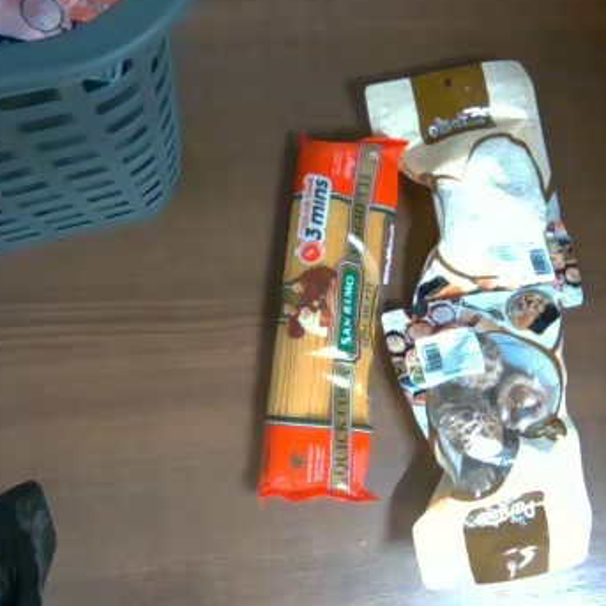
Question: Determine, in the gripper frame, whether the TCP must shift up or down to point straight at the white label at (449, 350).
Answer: down

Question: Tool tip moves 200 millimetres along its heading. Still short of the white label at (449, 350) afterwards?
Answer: yes

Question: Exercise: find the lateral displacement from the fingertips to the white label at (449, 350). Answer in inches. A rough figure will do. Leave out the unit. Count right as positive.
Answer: 4

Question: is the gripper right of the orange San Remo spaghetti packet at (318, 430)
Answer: yes

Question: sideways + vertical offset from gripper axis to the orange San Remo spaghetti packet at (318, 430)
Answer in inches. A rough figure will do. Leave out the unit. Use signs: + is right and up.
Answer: (-1, -8)

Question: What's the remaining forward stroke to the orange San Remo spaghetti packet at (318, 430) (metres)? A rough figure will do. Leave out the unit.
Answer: 0.28

